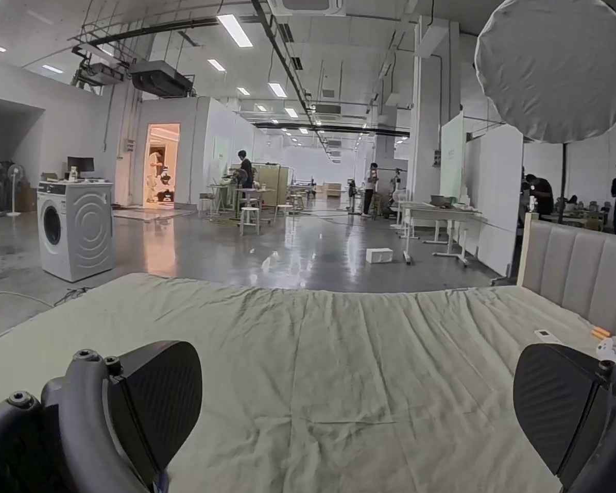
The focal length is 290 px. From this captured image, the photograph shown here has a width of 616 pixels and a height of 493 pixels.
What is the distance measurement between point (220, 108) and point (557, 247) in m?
8.069

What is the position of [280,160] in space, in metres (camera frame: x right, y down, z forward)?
(-0.789, -2.349, 7.879)

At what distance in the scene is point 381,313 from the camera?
1.050 m

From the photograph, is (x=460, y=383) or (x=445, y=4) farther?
(x=445, y=4)

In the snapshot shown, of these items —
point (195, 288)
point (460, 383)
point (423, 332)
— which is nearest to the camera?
point (460, 383)

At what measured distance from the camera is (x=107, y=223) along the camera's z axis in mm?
2448

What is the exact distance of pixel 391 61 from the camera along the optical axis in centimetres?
650.8

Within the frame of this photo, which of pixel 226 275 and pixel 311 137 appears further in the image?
pixel 311 137

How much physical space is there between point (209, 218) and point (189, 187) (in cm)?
130.8

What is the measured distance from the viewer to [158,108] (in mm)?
6773

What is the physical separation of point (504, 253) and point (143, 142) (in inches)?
327.21

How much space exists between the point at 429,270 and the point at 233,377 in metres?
3.014

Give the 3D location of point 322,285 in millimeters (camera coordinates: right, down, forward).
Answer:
(131, 380, 2837)

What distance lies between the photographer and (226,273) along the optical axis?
3.094 metres

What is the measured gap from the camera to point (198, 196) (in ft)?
23.399

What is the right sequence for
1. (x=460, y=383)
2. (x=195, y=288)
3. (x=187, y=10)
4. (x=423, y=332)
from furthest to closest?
(x=187, y=10), (x=195, y=288), (x=423, y=332), (x=460, y=383)

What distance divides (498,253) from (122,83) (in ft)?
29.350

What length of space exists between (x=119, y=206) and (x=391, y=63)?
8.145 m

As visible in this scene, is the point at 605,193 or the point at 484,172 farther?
the point at 605,193

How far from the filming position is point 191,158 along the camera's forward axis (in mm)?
6998

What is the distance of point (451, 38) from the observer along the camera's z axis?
5052 mm

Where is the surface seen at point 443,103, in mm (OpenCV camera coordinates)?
(2975, -3162, 5497)

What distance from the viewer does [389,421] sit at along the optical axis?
0.527 m
